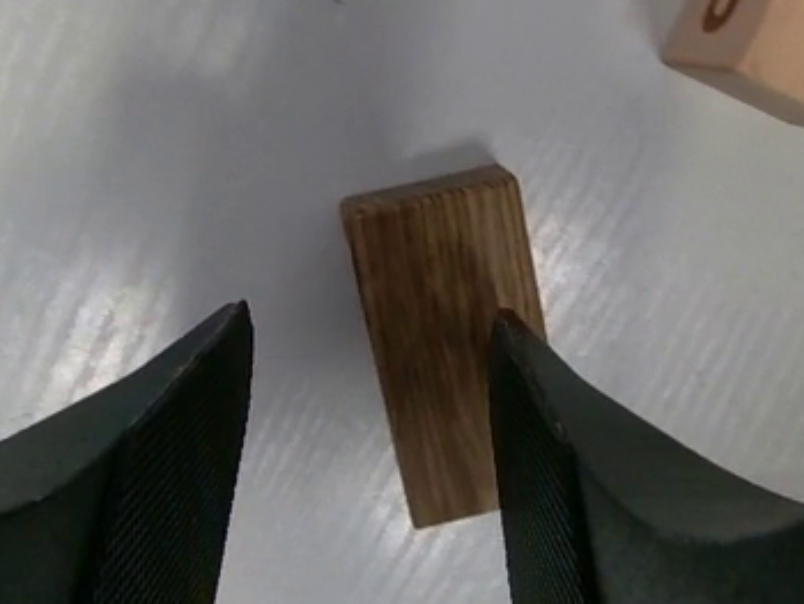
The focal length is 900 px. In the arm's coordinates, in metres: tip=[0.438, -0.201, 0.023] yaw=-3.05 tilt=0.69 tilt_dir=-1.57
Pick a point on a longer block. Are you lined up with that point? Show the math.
Longer block: at (442, 253)
Spot straight below the gripper: (364, 318)
Gap right in the picture ≈ 0.013 m
Gap up in the picture ≈ 0.012 m
Picture right, in the arm's axes = (cos(yaw), sin(yaw)) = (cos(-3.05), sin(-3.05)) = (-0.996, -0.091)
Picture up, in the arm's axes = (-sin(yaw), cos(yaw)) = (0.091, -0.996)
Move = gap right × picture right + gap up × picture up = 0.013 × (-0.996, -0.091) + 0.012 × (0.091, -0.996) = (-0.012, -0.013) m
Target = tip + move = (0.438, -0.201) + (-0.012, -0.013) = (0.426, -0.214) m
Length of the move = √((-0.012)² + (-0.013)²) = 0.018 m
Lined up (within 0.02 m)? 0.018 < 0.02, so yes
